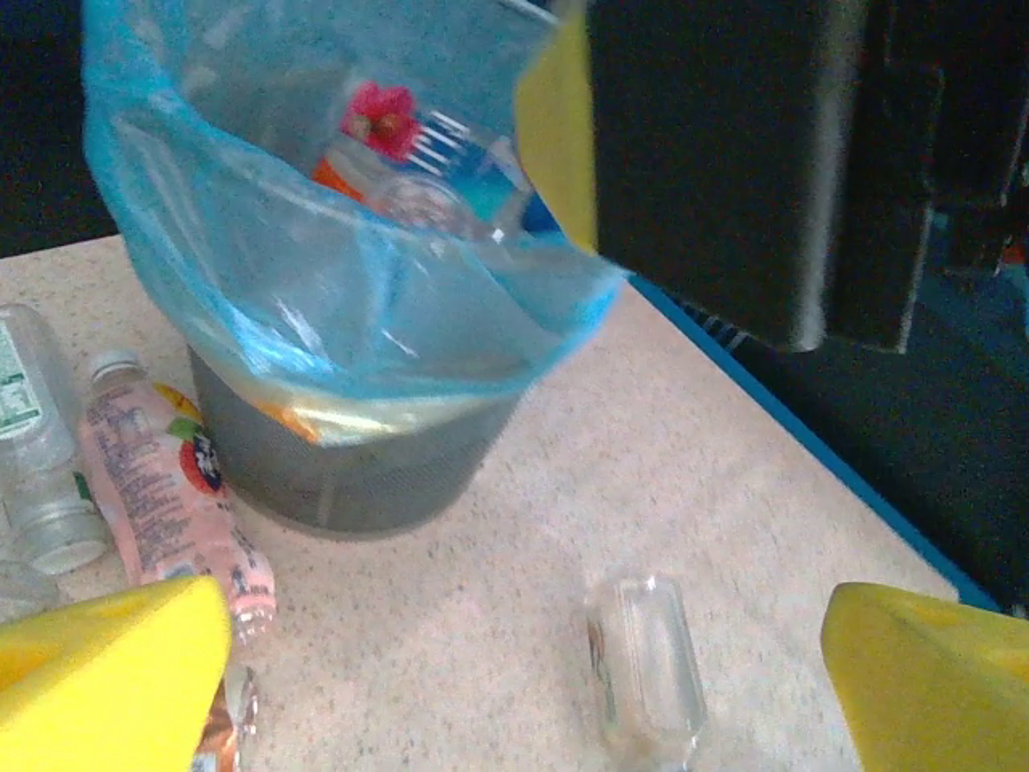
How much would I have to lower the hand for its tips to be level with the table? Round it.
0.33m.

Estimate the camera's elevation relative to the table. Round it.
0.41m.

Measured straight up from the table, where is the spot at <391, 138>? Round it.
0.22m.

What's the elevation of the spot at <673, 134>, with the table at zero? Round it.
0.38m.

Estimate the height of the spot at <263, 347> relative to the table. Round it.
0.23m.

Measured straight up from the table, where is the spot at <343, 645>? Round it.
0.00m.

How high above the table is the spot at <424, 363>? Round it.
0.23m.

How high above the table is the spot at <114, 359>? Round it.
0.05m.

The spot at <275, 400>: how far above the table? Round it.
0.22m.

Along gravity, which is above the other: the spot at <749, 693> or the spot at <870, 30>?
The spot at <870, 30>.

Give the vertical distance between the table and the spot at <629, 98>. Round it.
0.38m.

